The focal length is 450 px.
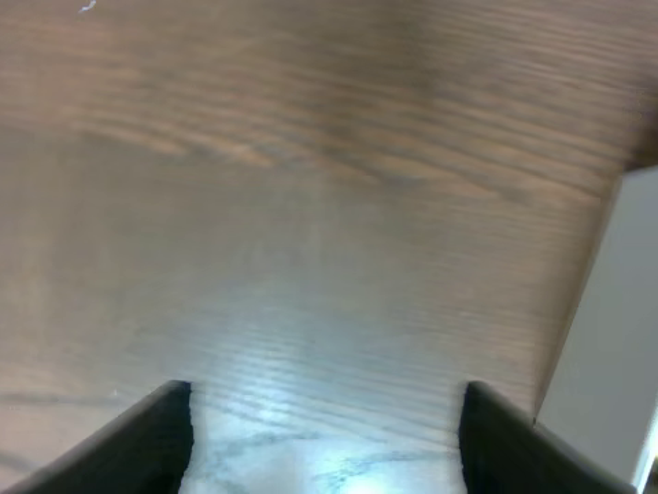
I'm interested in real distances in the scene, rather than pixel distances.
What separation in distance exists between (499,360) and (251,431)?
18.3 cm

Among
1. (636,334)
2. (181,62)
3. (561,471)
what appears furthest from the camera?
(181,62)

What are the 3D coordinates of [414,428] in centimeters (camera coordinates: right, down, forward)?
(6.1, 12.9, 31.6)

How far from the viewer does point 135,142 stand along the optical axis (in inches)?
12.22

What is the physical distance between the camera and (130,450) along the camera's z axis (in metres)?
0.07

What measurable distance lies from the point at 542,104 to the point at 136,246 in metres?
0.30

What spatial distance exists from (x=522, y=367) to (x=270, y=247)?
0.20 m

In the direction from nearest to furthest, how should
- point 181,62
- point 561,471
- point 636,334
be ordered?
1. point 561,471
2. point 636,334
3. point 181,62

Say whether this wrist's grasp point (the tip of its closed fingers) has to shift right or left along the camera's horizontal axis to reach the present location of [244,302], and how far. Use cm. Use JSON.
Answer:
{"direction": "left", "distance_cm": 5.6}

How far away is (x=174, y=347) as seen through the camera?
0.31 metres

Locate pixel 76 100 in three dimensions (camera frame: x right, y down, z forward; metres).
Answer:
(-0.180, -0.104, 0.309)

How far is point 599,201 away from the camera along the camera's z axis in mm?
317

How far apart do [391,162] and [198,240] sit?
146 millimetres

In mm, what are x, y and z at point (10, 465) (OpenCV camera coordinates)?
(-229, 157, 310)

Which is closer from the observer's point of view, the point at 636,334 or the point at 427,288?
the point at 636,334

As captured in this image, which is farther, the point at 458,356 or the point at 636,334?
the point at 458,356

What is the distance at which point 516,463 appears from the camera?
0.07m

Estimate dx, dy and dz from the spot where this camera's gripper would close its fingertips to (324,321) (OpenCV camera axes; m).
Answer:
(0.000, 0.019, 0.219)

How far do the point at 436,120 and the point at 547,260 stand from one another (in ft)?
0.41

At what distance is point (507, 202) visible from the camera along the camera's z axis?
31.5cm

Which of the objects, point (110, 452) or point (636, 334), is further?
point (636, 334)

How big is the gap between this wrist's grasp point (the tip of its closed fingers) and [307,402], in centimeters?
23.2

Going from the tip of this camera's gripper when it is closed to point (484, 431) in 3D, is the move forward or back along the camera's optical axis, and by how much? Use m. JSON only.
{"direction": "back", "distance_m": 0.020}

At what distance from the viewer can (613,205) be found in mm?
317

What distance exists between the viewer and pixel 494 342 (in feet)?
1.04

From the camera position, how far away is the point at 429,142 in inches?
12.36

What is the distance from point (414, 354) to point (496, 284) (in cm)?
7.6
